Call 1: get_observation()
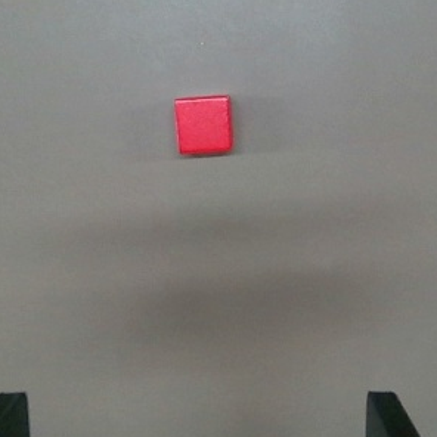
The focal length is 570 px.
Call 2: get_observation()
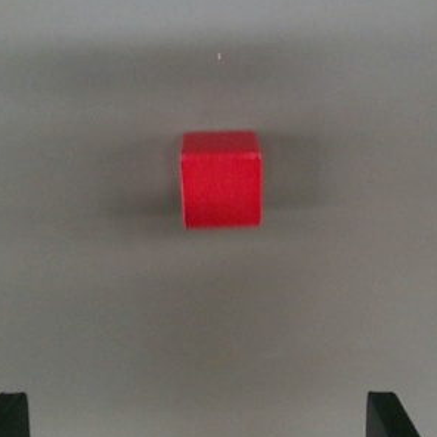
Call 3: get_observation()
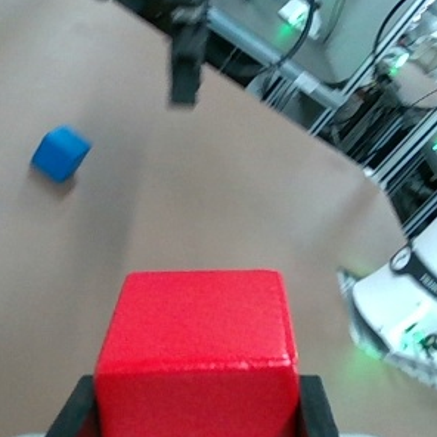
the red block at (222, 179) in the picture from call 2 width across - 49 mm
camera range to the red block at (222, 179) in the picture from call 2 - 343 mm
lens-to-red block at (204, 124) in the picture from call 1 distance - 511 mm
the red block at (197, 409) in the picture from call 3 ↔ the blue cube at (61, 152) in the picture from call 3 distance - 668 mm
